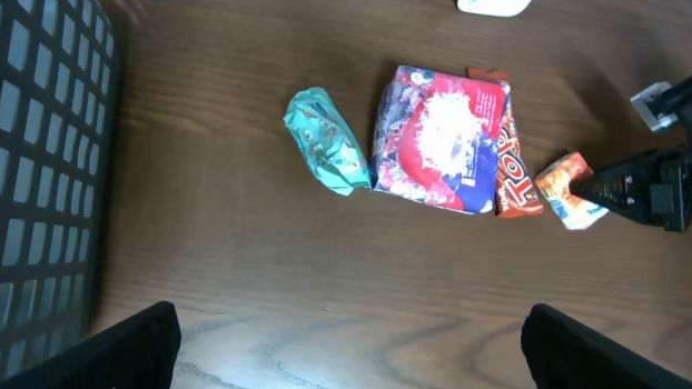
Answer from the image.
What's the distance to pixel (484, 345) from the camera position? I need it in cm. Number only.
37.8
Can you estimate how far pixel (335, 67) is from pixel (325, 92)? I need it in cm. Number only.
4.9
How big is the depth gap between pixel (652, 70) and pixel (155, 169)? I need it in cm. Number only.
11.4
How far away does pixel (525, 77) sit from the point where this was shot? I need it in cm. Number only.
44.2
For this image, determine the depth of pixel (303, 320). I need it in cm. Number only.
35.6
How long would a straight line from pixel (525, 77) to pixel (155, 169) be? I need it in cm. Number only.
43.6
Are the camera and pixel (325, 92) separated by more than 70 cm?
no
